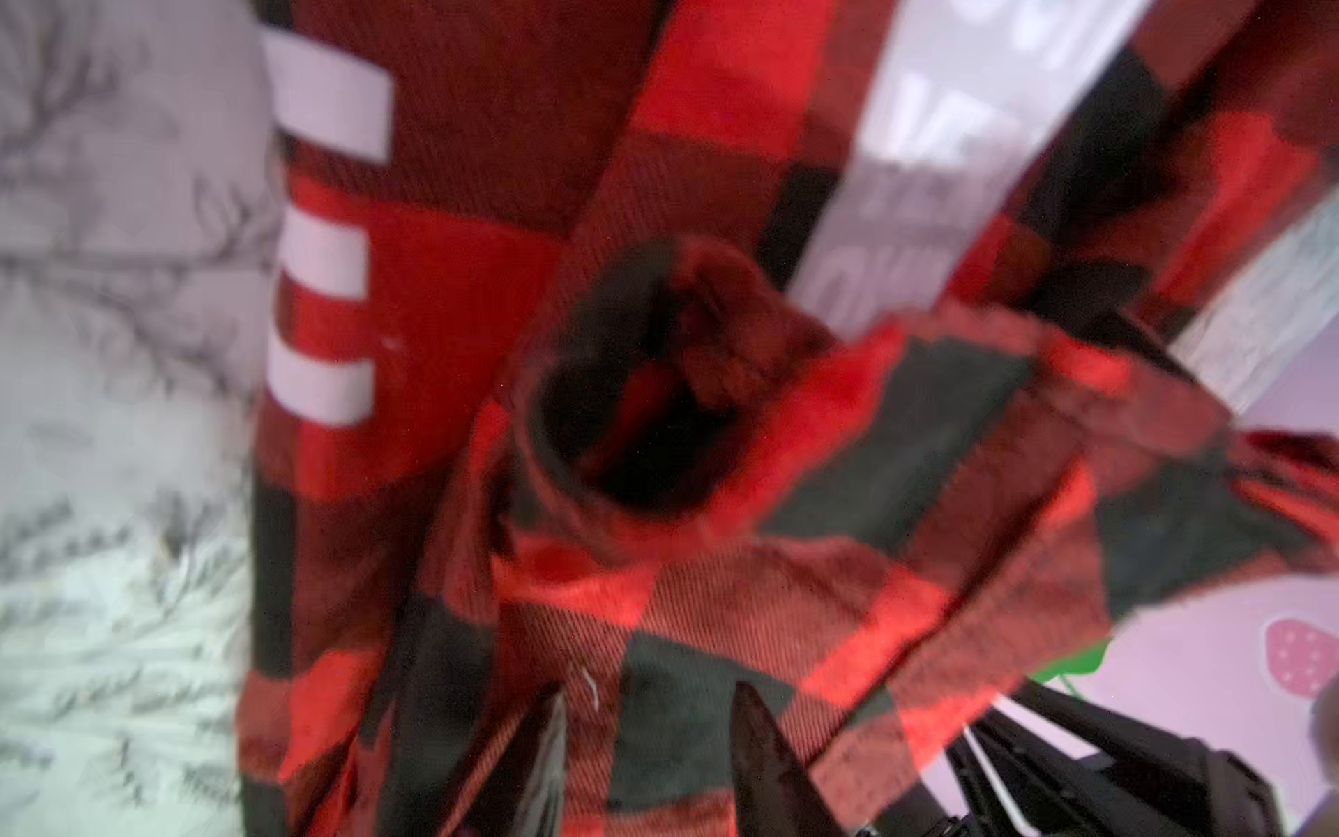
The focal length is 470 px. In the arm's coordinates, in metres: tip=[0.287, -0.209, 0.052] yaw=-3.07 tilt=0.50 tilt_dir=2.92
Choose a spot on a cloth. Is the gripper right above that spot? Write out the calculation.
Cloth: at (490, 158)
Going straight down, the gripper lands at: (637, 680)
Gap right in the picture ≈ -0.008 m
Gap up in the picture ≈ 0.089 m
Picture right, in the arm's axes = (cos(yaw), sin(yaw)) = (cos(-3.07), sin(-3.07)) = (-0.997, -0.072)
Picture up, in the arm's axes = (-sin(yaw), cos(yaw)) = (0.072, -0.997)
Move = gap right · picture right + gap up · picture up = -0.008 · (-0.997, -0.072) + 0.089 · (0.072, -0.997) = (0.014, -0.088) m
New position = tip + move = (0.287, -0.209) + (0.014, -0.088) = (0.301, -0.297) m
Distance to move = √(0.014² + (-0.088)²) = 0.089 m
Lined up (within 0.02 m)? 0.089 ≥ 0.02, so no
